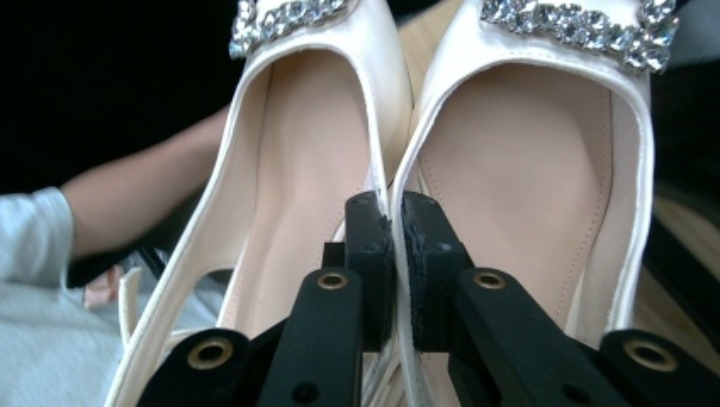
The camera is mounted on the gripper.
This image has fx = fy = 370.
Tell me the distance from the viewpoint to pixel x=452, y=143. I'd say 16cm.
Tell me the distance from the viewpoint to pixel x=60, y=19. I'd say 54cm.
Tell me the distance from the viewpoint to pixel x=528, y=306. I'd say 6cm.
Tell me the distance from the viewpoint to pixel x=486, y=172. I'd say 16cm.
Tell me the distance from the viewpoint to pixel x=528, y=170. I'd say 16cm.
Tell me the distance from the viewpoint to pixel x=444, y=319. I'd say 8cm.
